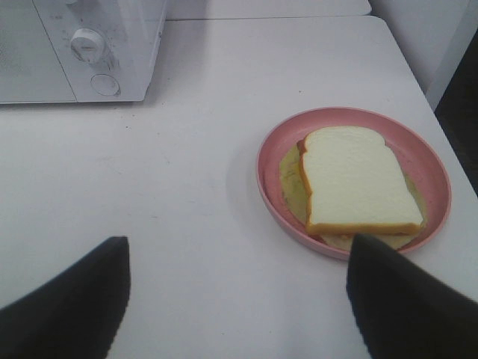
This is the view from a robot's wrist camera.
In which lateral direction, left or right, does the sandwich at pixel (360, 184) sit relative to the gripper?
right
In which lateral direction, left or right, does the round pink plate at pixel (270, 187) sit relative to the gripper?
right
